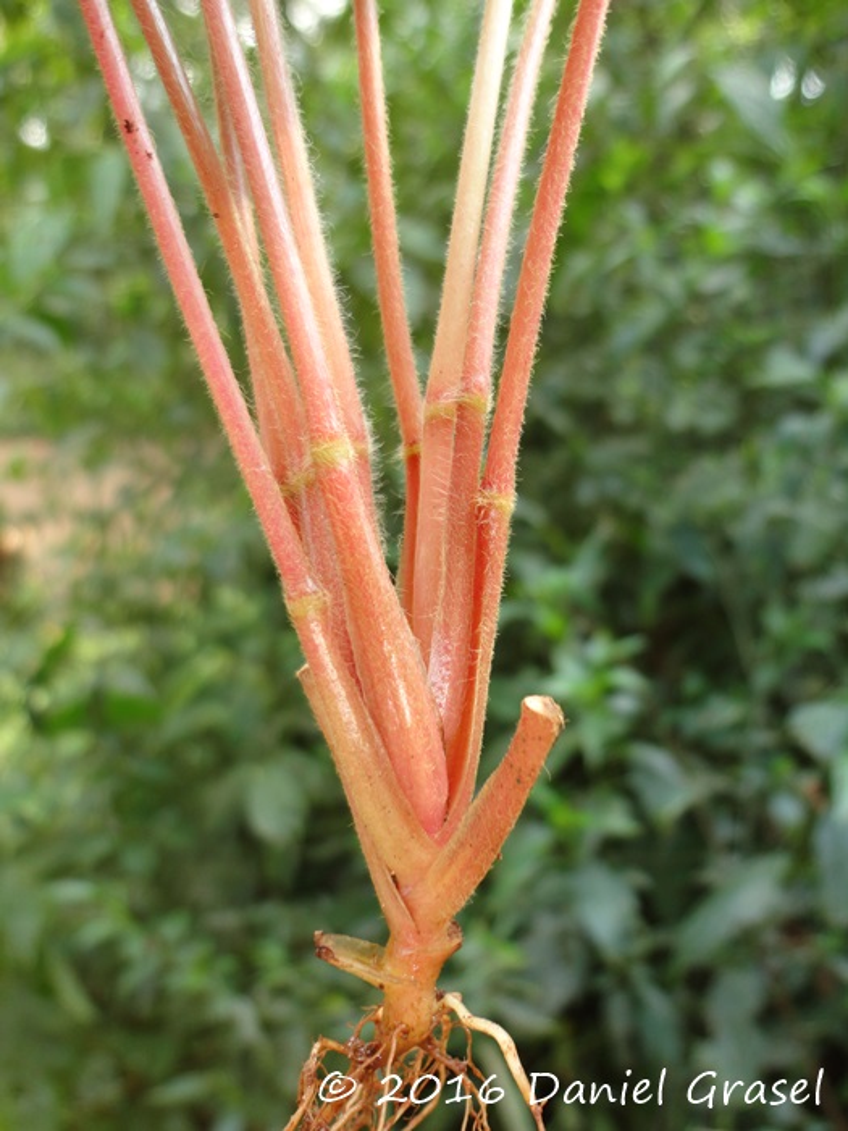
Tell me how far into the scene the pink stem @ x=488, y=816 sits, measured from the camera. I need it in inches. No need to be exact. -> 7 inches
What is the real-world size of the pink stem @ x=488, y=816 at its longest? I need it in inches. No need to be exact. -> 1 inch
